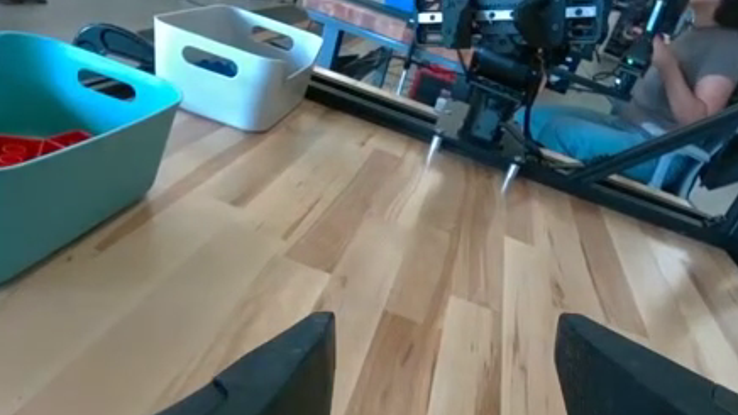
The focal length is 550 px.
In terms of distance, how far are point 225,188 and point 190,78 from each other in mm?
166

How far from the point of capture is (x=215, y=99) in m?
0.574

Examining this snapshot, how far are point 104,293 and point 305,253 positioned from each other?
0.140m

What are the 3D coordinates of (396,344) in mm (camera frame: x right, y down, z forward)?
(18, 87, 342)

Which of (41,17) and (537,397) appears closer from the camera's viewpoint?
(537,397)

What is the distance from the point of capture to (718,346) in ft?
1.486

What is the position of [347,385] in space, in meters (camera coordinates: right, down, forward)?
(-0.012, 0.099, 0.300)

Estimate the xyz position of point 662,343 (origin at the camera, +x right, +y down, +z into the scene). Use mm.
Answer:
(245, 112, 433)

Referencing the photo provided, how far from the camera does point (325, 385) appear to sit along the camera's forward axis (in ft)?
0.309

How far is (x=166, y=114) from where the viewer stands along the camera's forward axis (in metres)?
0.377

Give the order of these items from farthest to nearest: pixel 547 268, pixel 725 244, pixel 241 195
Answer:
pixel 725 244
pixel 547 268
pixel 241 195

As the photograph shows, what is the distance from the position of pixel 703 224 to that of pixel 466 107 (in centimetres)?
35.3

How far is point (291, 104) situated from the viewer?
0.666 metres

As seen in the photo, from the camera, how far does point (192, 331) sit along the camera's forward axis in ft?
1.008

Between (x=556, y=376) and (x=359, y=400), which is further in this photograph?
(x=556, y=376)

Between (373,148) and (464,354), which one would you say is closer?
(464,354)

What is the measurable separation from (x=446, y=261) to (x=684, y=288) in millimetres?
282

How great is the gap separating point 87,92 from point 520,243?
392 millimetres

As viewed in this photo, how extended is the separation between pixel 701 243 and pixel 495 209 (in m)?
0.318

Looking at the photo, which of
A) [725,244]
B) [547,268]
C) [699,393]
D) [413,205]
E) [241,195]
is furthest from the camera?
[725,244]

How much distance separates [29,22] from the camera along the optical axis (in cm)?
338.8

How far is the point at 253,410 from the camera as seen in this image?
0.066 metres

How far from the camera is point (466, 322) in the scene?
38.6cm
